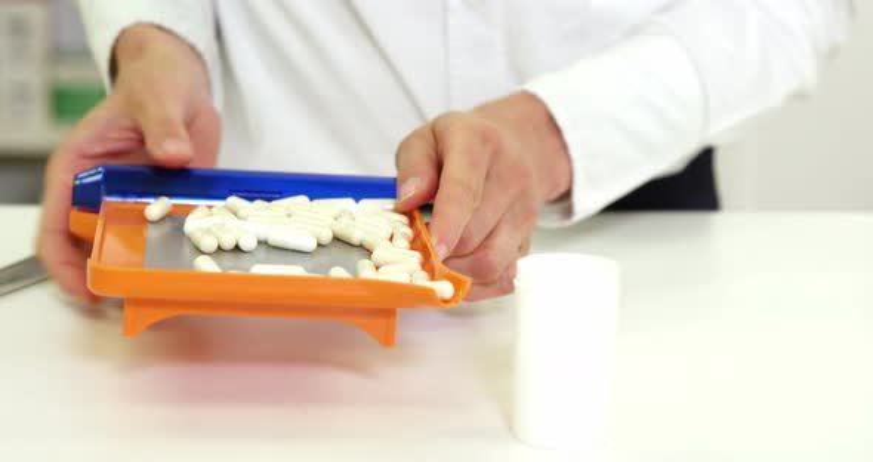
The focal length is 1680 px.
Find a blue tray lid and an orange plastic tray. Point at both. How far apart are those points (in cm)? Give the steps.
Blue tray lid: pixel (215, 184), depth ≈ 97.3 cm
Orange plastic tray: pixel (244, 288), depth ≈ 74.8 cm
Difference in the image plane ≈ 6.7 cm
Depth difference = 97.3 - 74.8 = 22.5 cm
Total distance = sqrt(difference in the image plane^2 + depth difference^2) = sqrt(6.7^2 + 22.5^2) = 23.5 cm
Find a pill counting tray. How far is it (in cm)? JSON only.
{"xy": [236, 293], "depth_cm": 75.2}
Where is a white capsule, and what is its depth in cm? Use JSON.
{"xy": [278, 270], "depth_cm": 79.6}
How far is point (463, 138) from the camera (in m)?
0.89
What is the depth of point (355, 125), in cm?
117.9
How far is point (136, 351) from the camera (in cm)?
87.2
